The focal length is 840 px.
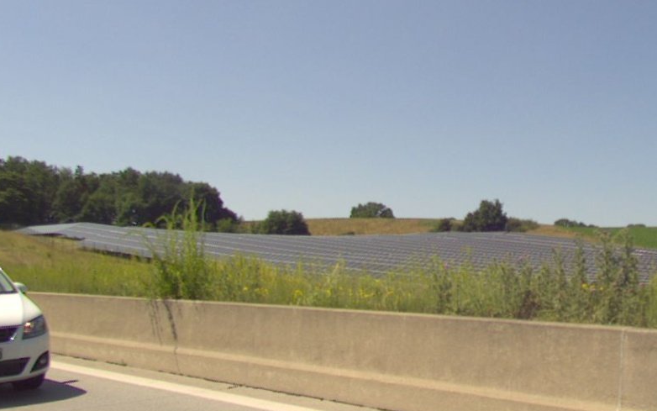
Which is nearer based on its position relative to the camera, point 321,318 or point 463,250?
point 321,318

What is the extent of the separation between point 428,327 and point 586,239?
255 centimetres

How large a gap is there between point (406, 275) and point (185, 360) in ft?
9.94

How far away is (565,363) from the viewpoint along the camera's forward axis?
655 centimetres

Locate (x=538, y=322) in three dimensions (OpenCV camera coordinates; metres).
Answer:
(1.88, 1.01, 7.29)

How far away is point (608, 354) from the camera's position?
6.28m

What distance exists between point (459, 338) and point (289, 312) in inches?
106

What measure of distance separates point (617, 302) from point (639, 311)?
1331 millimetres

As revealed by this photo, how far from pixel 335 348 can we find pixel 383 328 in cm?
76

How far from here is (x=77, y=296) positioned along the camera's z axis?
14.5 meters

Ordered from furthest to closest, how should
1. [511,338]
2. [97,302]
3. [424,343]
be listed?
1. [97,302]
2. [424,343]
3. [511,338]

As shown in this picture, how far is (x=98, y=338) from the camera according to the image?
1303cm

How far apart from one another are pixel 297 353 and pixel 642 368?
14.0 feet

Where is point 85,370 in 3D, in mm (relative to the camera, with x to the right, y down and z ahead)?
(-3324, 2249, 12388)

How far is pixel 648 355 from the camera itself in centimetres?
600

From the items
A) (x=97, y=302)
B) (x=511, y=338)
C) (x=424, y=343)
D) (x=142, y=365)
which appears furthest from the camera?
(x=97, y=302)

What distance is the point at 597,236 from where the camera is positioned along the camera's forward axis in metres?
8.56

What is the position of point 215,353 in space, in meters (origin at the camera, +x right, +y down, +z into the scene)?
(-1.34, 1.77, 10.59)

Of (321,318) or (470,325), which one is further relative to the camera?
(321,318)

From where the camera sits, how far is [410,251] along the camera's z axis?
42.0ft

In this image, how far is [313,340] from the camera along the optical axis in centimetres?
914

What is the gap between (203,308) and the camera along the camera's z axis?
11066 millimetres

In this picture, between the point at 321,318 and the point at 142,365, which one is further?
the point at 142,365
